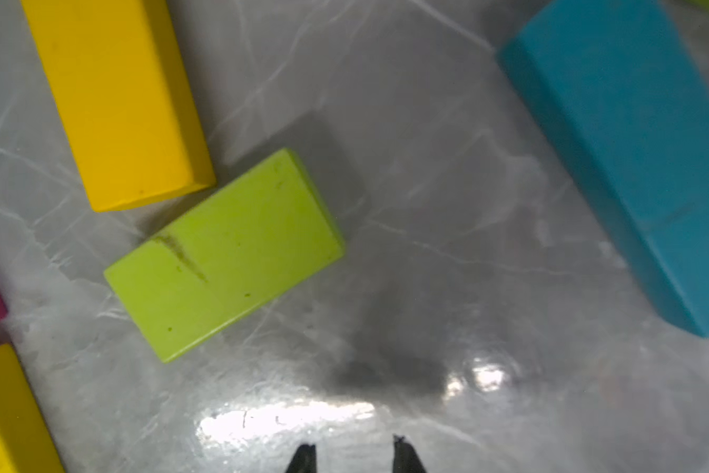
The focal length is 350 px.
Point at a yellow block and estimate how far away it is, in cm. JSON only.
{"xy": [112, 74], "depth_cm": 8.7}
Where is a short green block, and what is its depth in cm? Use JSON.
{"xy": [226, 256], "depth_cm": 9.4}
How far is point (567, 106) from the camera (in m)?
0.085
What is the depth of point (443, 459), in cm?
11.8
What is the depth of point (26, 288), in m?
0.114
